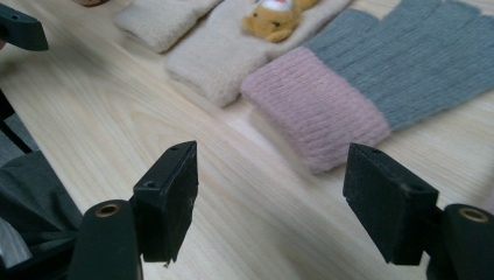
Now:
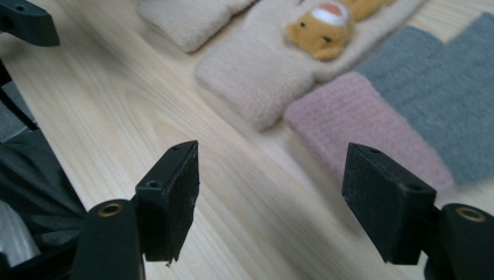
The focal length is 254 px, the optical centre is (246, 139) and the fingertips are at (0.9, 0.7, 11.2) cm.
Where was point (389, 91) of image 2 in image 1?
[331, 59]
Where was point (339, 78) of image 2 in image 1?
[287, 53]
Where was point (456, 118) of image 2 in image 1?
[388, 74]
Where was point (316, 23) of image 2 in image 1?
[265, 11]
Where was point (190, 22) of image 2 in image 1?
[160, 25]
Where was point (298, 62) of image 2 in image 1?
[253, 46]
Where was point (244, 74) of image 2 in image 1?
[206, 59]
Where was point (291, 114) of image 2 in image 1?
[245, 85]
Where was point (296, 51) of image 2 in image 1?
[252, 38]
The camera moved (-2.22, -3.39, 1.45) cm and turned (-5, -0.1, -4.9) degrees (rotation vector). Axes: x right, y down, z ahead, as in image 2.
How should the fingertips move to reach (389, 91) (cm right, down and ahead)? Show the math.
Match in image 1: (331, 59)
Lens distortion: small
Without the rotation = (331, 59) rotated by (5, 0.1, 4.9) degrees = (342, 42)
Parallax in y = 42 - 91 = -49 px
Pixels from centre = 42 - 139 = -97 px
Depth = (focal length · move down - pixels from centre · move ahead) / parallax = (254 · (-3.39) - (-97) · 1.45) / (-49) = (-861.06 - (-140.65)) / (-49) = -720.41 / (-49) = 14.7 cm
Right of the camera = (x - centre x) · depth / focal length = (389 - 246) · 14.7 / 254 = 8.3 cm
Down from the camera = (y - centre y) · depth / focal length = (91 - 139) · 14.7 / 254 = -2.8 cm
From the fingertips = (right, down, depth) - fingertips = (8.3, -2.8, 14.7) - (0.9, 0.7, 11.2) = (7.4, -3.5, 3.5) cm
Is that point where the fingertips would close? no
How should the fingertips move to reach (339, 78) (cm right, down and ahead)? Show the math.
Match in image 1: (287, 53)
Lens distortion: small
Without the rotation = (287, 53) rotated by (5, 0.1, 4.9) degrees = (297, 32)
Parallax in y = 32 - 78 = -46 px
Pixels from centre = 32 - 139 = -107 px
Depth = (focal length · move down - pixels from centre · move ahead) / parallax = (254 · (-3.39) - (-107) · 1.45) / (-46) = (-861.06 - (-155.15)) / (-46) = -705.91 / (-46) = 15.3 cm
Right of the camera = (x - centre x) · depth / focal length = (339 - 246) · 15.3 / 254 = 5.6 cm
Down from the camera = (y - centre y) · depth / focal length = (78 - 139) · 15.3 / 254 = -3.7 cm
From the fingertips = (right, down, depth) - fingertips = (5.6, -3.7, 15.3) - (0.9, 0.7, 11.2) = (4.7, -4.4, 4.1) cm
Is that point where the fingertips would close? no
